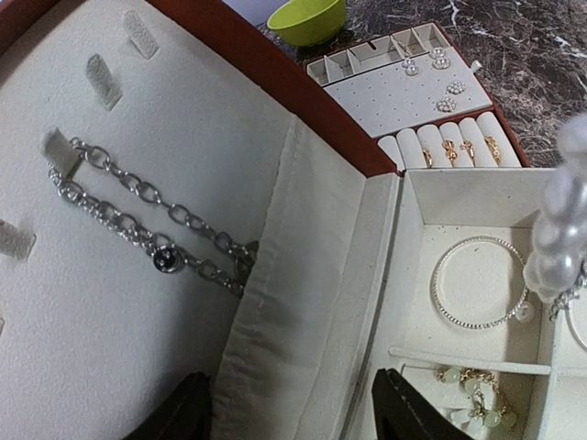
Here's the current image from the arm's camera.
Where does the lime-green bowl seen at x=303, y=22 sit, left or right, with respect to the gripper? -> Right.
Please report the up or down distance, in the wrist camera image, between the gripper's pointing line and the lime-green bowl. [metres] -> Up 0.173 m.
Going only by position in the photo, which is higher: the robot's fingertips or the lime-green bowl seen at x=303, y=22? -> The lime-green bowl seen at x=303, y=22.
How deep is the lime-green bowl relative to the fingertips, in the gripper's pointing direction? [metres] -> 0.335 m.
